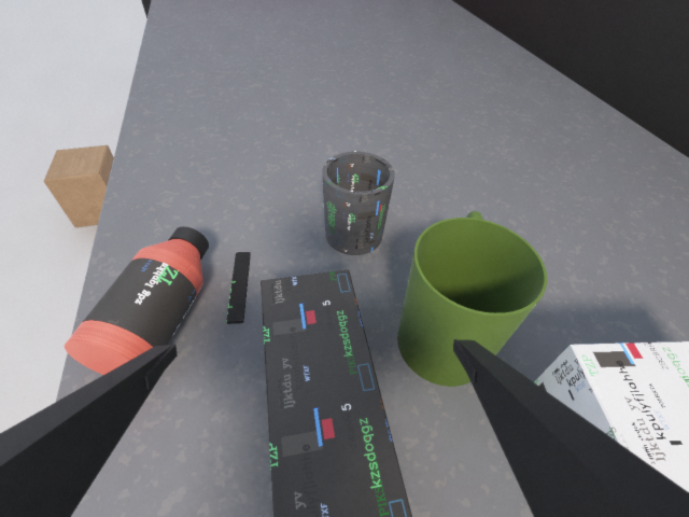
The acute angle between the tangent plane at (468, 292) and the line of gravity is 2 degrees.
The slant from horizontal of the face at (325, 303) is 0 degrees.
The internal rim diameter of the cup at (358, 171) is 2.1 in.
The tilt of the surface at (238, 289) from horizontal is 0 degrees.
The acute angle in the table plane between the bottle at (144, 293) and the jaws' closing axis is 77 degrees.
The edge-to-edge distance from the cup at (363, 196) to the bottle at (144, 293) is 4.0 in.
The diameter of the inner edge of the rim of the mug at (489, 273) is 2.9 in.
